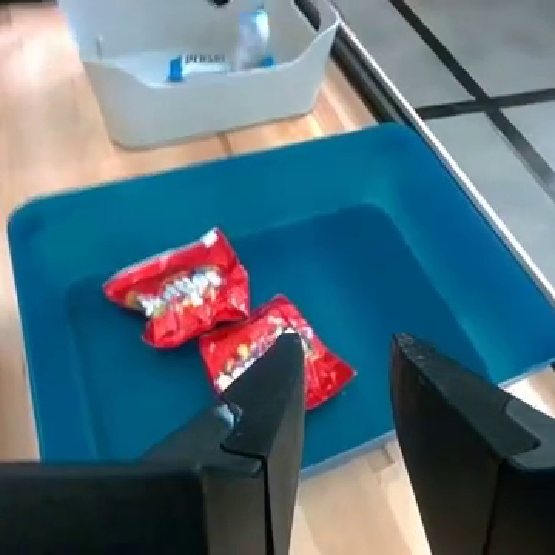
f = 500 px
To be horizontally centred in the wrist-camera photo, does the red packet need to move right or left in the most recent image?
right
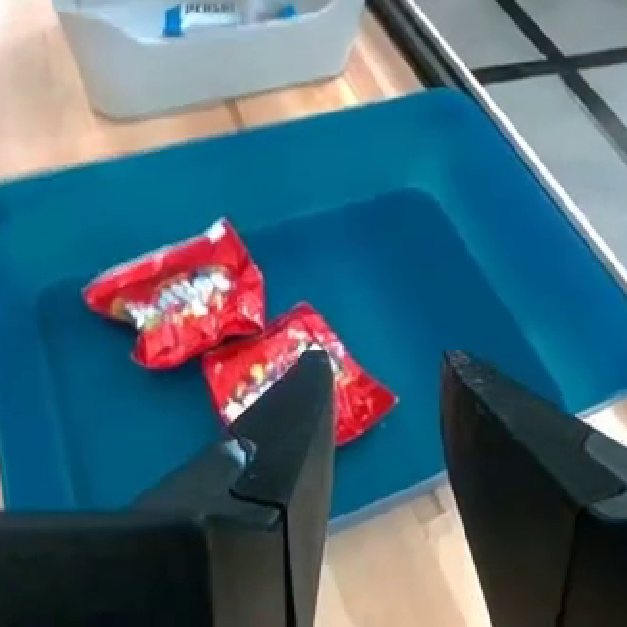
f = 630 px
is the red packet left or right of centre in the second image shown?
left
